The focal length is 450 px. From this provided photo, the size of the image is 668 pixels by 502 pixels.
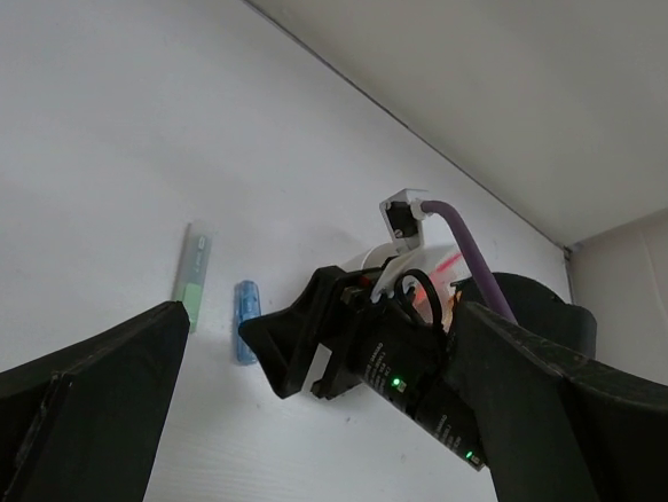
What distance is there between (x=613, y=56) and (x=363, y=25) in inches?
14.57

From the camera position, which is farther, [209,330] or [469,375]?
[209,330]

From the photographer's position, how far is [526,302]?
0.218 metres

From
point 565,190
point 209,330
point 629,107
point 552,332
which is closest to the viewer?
point 552,332

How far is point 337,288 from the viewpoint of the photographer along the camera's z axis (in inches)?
10.82

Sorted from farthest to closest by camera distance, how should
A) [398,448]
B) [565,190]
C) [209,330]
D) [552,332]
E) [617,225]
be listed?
[617,225] → [565,190] → [398,448] → [209,330] → [552,332]

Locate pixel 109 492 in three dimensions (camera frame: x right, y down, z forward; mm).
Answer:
(-51, 55, 100)

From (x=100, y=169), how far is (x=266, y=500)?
342mm

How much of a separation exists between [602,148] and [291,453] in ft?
2.410

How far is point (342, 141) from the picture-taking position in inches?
26.15

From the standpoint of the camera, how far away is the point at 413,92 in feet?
2.496

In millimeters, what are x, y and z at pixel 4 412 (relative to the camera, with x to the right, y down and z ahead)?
(-51, 25, 69)

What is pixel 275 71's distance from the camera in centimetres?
63.3

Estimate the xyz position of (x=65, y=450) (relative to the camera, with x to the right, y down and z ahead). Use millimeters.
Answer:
(-51, 38, 84)

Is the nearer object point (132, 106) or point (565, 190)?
point (132, 106)

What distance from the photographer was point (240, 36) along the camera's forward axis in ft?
2.019

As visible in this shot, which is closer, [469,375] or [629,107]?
[469,375]

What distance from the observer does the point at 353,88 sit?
28.86 inches

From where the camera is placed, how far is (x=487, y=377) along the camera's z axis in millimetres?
119

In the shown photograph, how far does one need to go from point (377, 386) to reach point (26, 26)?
46.4 centimetres

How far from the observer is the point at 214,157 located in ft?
1.670

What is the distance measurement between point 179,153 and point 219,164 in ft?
0.151

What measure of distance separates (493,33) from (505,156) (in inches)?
9.79
